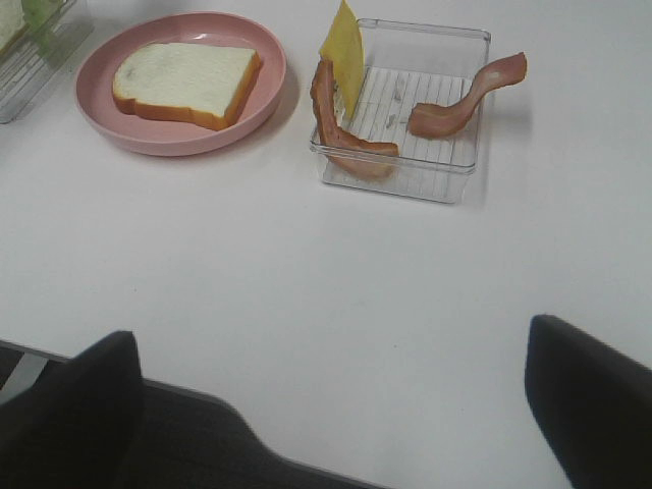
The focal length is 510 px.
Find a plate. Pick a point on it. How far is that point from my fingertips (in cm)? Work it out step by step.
Where the fingertips would meet: at (326, 357), depth: about 12.0 cm
Plate: at (161, 138), depth: about 47.2 cm
Ahead = object depth - fingertip depth = 47.2 - 12.0 = 35.2 cm
Right of the fingertips: about -15.2 cm
Down from the fingertips: about -11.2 cm
Straight-line distance = sqrt(ahead^2 + right^2 + down^2) = sqrt(35.2^2 + (-15.2)^2 + (-11.2)^2) = 39.9 cm
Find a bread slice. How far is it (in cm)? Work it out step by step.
Pixel: (198, 84)
Edge pixels: (114, 79), (249, 90)
Size in the image = sqrt((249 - 114)^2 + (90 - 79)^2) = 135 px
Real size: about 12.9 cm
Depth = focal length * real size / size in the image = 510 * 12.9 / 135 = 48.7 cm
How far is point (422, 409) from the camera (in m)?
0.32
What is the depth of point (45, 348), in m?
0.36
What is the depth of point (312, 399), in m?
0.33
